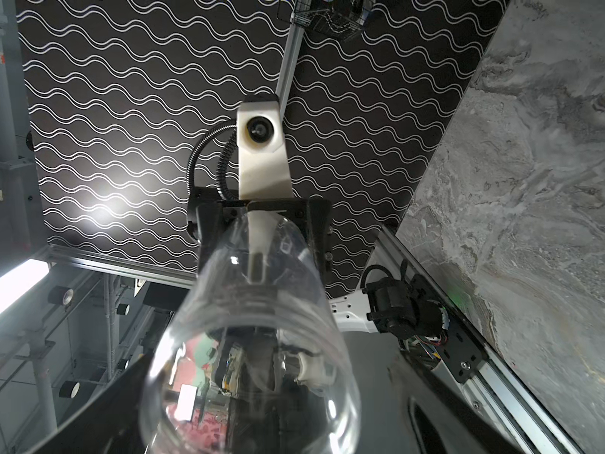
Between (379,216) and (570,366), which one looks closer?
(570,366)

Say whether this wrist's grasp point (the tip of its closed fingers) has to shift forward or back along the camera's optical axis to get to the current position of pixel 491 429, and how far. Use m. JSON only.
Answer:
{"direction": "back", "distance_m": 0.029}

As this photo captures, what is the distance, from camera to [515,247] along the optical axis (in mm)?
424

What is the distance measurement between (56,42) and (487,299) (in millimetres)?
928

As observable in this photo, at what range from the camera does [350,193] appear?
2.373 feet

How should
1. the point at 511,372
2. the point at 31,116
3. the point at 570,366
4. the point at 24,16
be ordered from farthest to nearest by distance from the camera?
1. the point at 31,116
2. the point at 24,16
3. the point at 511,372
4. the point at 570,366

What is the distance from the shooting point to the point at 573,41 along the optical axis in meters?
0.406

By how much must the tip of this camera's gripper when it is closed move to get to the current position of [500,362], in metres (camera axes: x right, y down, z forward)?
(0.299, 0.138, 0.315)

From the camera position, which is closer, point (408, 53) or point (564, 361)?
point (564, 361)

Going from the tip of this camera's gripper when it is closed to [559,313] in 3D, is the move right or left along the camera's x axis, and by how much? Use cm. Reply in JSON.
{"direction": "right", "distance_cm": 33.3}

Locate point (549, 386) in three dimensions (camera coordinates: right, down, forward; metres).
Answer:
(0.306, 0.185, 0.353)

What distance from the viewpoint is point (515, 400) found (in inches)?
15.07

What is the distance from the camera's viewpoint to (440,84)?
2.084 feet

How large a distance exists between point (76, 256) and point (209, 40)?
0.637 m

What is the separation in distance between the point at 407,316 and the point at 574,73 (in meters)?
0.407

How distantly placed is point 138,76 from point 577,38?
30.00 inches

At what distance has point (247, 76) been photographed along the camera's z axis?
1.805 ft

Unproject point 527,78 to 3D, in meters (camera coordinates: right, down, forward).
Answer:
(0.373, -0.232, 0.459)

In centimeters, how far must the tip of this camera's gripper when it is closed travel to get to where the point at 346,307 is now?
41.7

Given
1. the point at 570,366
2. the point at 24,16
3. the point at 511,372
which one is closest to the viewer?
the point at 570,366

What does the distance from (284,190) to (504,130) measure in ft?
1.534

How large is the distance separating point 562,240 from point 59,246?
41.55 inches

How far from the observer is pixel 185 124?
22.40 inches

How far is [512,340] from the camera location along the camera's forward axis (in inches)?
15.84

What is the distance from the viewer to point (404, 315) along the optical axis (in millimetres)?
459

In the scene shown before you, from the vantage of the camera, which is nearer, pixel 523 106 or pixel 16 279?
pixel 523 106

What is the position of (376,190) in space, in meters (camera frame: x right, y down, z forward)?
(0.201, -0.096, 0.729)
